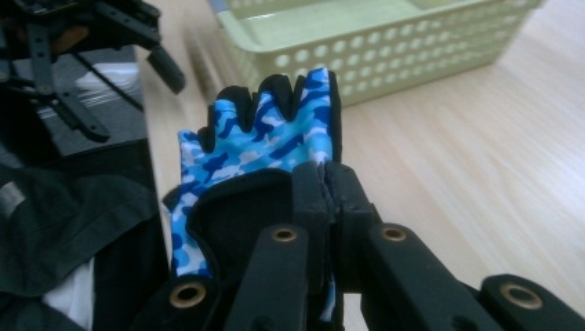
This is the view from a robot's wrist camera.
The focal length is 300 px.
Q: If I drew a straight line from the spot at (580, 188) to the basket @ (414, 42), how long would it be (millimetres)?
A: approx. 170 millimetres
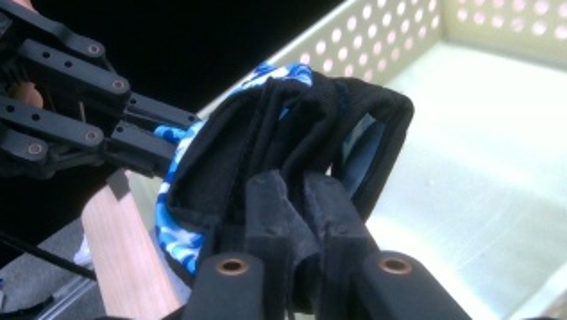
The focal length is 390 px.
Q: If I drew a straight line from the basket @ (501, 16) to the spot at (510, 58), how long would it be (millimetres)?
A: approx. 30 millimetres
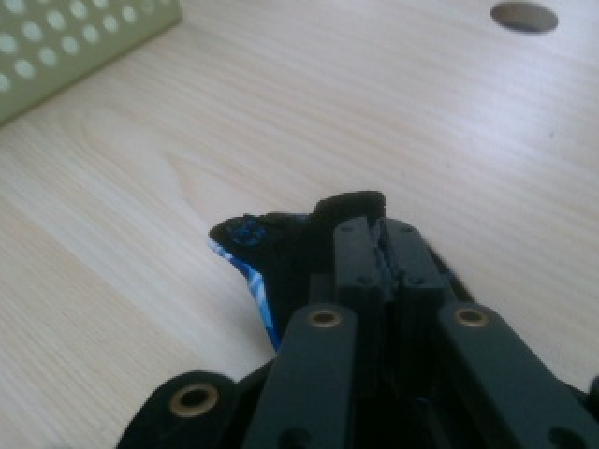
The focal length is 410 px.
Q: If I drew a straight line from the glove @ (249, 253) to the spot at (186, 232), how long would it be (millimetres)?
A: approx. 69 millimetres
